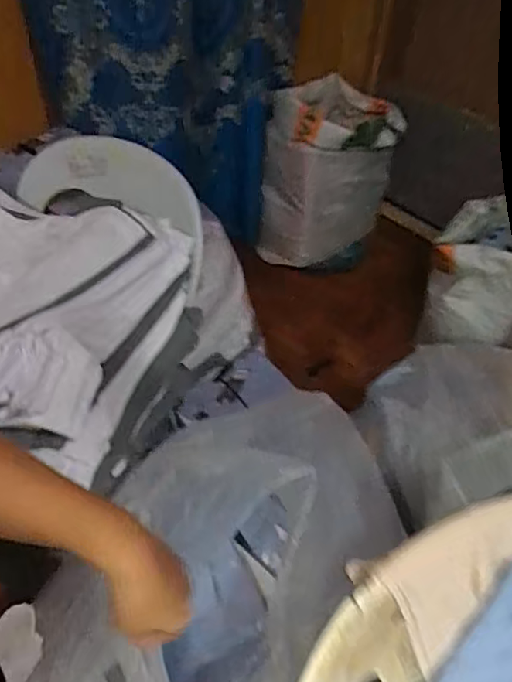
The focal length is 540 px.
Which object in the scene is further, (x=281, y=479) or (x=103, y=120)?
(x=103, y=120)

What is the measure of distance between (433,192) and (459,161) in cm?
13.8

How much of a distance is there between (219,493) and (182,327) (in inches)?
12.50

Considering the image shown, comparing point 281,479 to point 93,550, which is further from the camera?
point 281,479

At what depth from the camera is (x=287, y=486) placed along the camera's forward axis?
0.61 m

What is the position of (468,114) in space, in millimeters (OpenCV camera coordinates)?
(687, -734, 1756)

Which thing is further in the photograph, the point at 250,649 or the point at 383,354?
the point at 383,354

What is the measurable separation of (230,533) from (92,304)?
328 millimetres

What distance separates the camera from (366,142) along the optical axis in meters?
1.60

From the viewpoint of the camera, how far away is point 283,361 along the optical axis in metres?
1.66

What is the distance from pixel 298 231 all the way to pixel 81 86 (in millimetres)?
776

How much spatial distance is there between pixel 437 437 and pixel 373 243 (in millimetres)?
1128

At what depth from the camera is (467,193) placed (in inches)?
74.27

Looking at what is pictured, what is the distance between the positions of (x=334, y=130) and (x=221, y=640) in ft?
4.43

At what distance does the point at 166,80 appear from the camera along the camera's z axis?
145.7cm

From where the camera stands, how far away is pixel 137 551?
362 millimetres

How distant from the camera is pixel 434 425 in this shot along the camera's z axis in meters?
1.02

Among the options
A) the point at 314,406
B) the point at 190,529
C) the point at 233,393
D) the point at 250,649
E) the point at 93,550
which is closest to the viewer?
the point at 93,550

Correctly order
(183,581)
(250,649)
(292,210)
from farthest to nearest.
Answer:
(292,210) > (250,649) > (183,581)

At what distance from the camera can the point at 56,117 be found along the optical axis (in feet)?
4.84

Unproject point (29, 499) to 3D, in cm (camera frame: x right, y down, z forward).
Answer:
(-13.9, 9.7, 33.4)

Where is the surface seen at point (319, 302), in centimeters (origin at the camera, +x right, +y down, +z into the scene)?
(20.8, -12.6, 178.7)

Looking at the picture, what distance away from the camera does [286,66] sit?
1.79 meters
